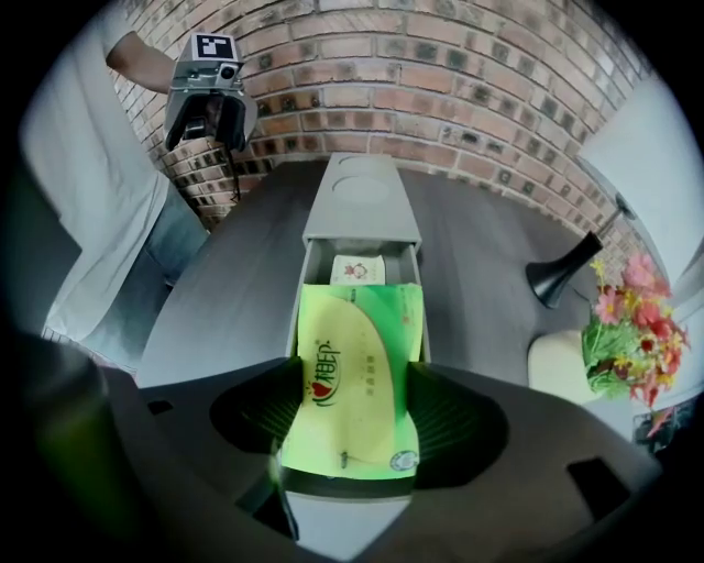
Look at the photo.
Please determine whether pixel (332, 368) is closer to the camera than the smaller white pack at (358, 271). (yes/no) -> Yes.
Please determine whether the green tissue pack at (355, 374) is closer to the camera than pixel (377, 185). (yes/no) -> Yes.
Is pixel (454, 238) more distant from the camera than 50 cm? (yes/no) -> No.
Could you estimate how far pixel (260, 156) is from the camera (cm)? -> 42.3 cm.
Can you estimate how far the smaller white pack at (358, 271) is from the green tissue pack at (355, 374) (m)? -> 0.116 m.
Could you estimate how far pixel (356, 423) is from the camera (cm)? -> 8.8 cm.
